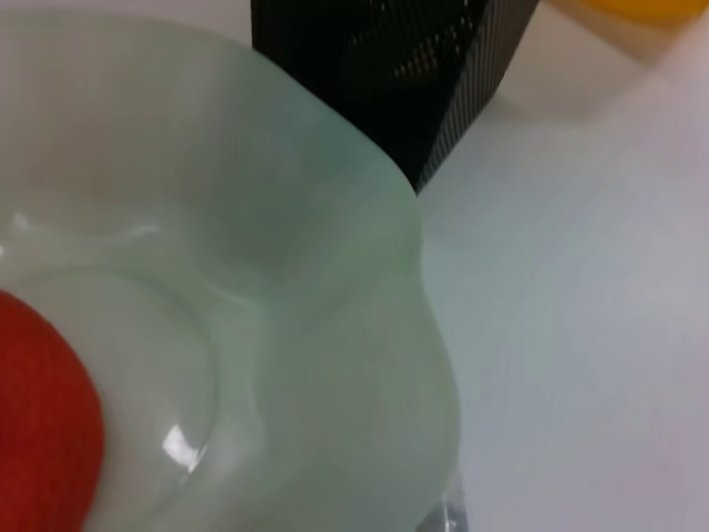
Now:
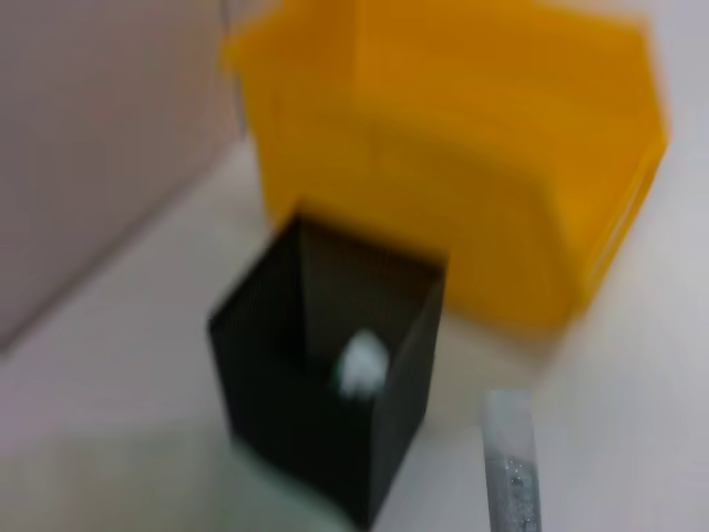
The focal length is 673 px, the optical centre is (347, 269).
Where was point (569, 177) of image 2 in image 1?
out of view
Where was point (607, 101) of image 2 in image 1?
out of view
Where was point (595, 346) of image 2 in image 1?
[700, 71]
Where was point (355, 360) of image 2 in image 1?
out of view
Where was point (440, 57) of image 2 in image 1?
out of view
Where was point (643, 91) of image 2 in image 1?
out of view
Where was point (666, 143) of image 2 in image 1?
out of view
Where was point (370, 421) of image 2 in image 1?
[460, 54]
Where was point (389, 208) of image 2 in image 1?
out of view
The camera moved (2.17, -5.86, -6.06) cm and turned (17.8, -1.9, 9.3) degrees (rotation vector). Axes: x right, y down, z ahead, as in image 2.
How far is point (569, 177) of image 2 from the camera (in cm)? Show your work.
Same point in image 1: out of view, so can't triangulate
Estimated depth ~ 42.6 cm
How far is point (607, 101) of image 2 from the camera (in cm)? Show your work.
Same point in image 1: out of view, so can't triangulate
Estimated depth ~ 39.6 cm
